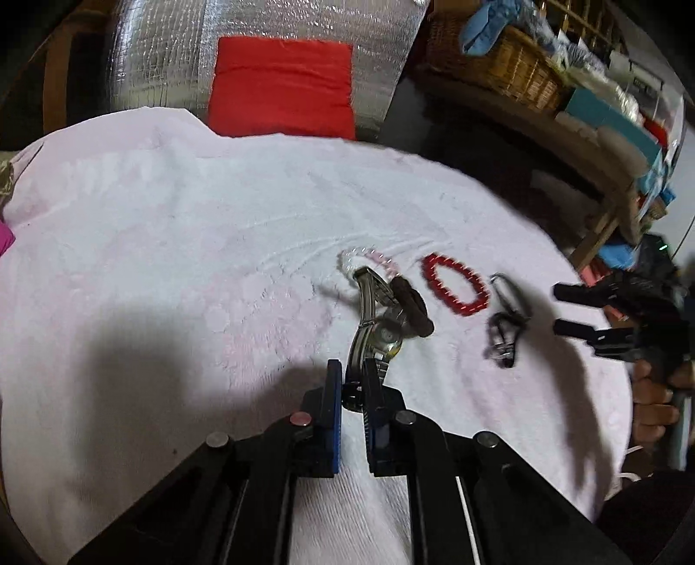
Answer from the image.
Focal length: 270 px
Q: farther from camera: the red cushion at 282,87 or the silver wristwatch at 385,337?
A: The red cushion.
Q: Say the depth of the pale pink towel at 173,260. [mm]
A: Approx. 170 millimeters.
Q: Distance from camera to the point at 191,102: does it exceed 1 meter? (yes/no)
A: No.
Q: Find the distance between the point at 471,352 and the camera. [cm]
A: Approx. 18.0 centimeters.
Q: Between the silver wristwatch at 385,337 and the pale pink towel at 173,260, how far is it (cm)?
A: Approx. 16.2 centimeters.
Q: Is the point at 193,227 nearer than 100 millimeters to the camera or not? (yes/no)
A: No.
